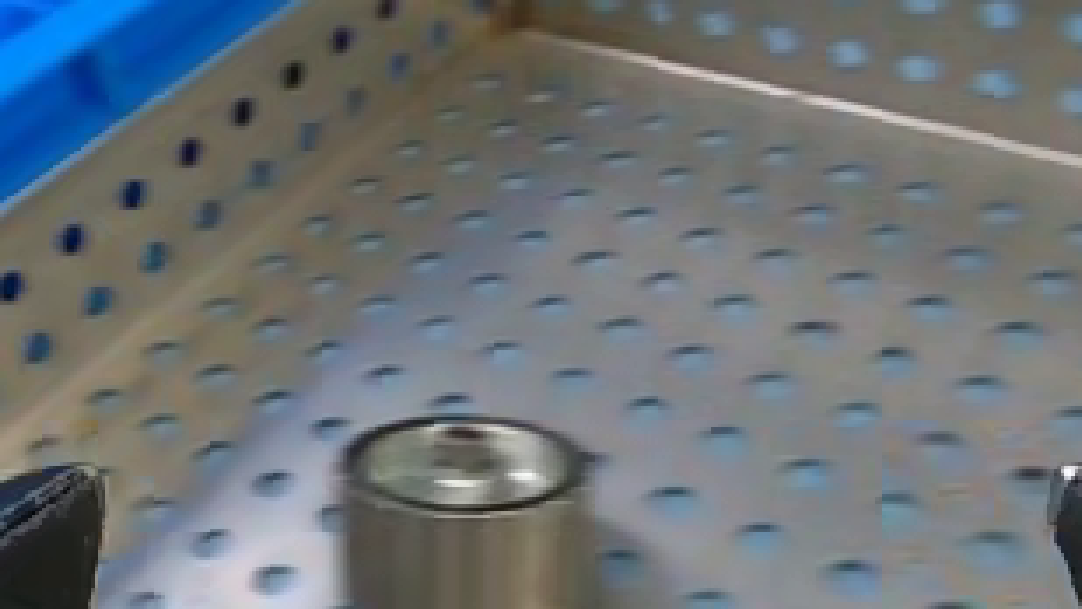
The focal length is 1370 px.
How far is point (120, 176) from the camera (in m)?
0.25
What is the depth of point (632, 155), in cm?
27.7
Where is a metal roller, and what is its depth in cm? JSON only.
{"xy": [470, 537], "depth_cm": 17.6}
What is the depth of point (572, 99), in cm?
29.7
